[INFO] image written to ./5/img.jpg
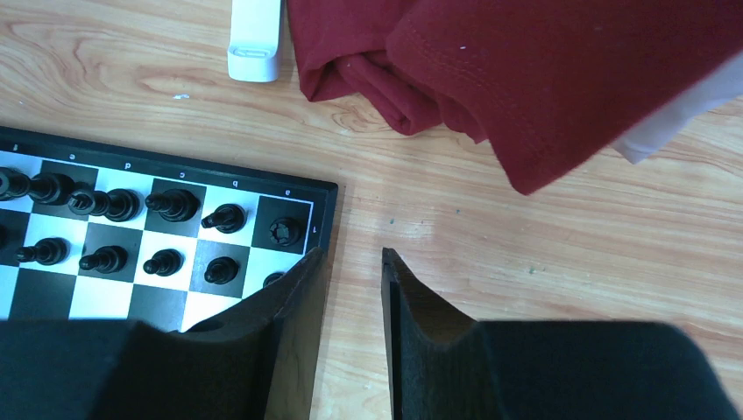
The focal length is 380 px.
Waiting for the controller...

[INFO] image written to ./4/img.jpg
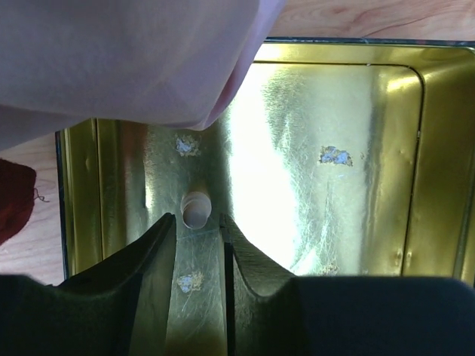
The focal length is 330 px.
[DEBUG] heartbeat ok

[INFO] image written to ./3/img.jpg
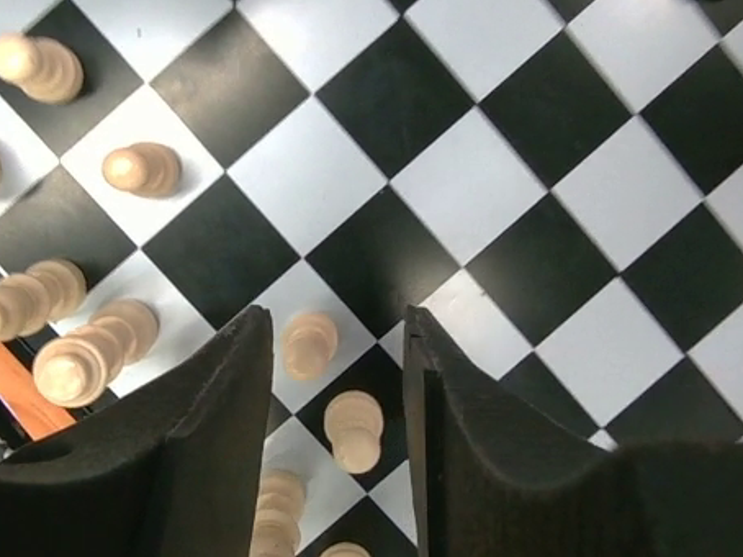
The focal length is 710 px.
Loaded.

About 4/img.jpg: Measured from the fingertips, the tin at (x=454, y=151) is 12 cm away.
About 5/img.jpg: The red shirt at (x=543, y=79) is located 9 cm from the end effector's fingertips.
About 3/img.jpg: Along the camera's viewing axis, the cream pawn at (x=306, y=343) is 19 cm out.
